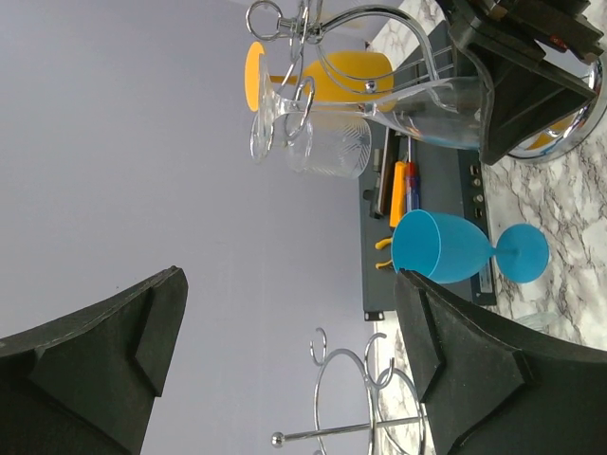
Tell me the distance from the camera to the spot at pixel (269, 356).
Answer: The depth is 69.6 centimetres.
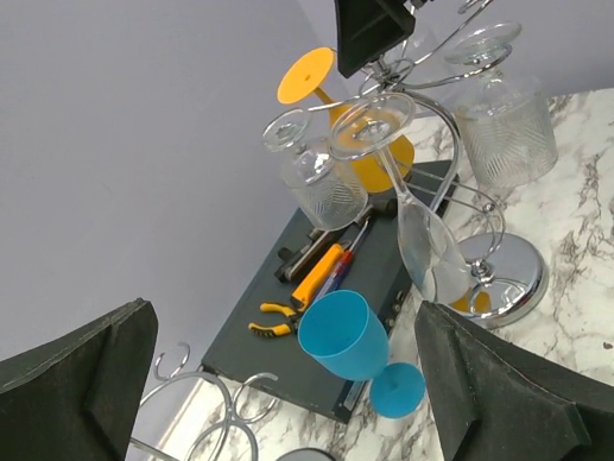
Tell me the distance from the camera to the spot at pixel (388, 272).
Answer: The depth is 66.6 centimetres.
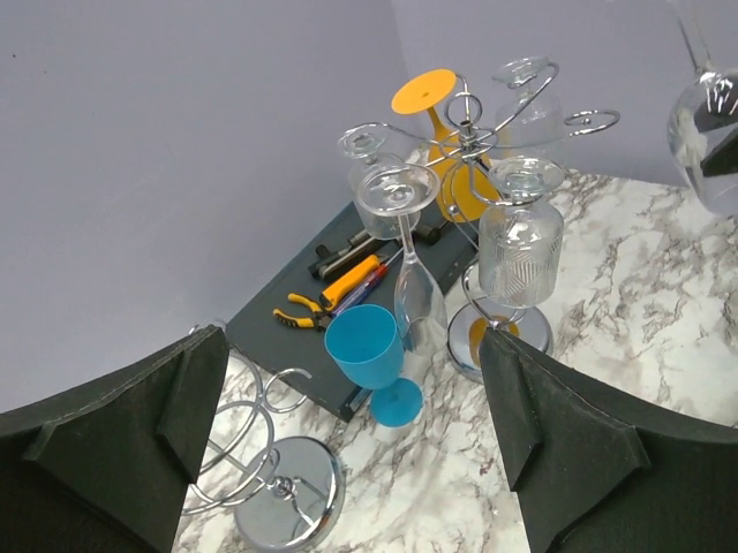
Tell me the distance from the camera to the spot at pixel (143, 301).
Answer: The depth is 69.1 centimetres.
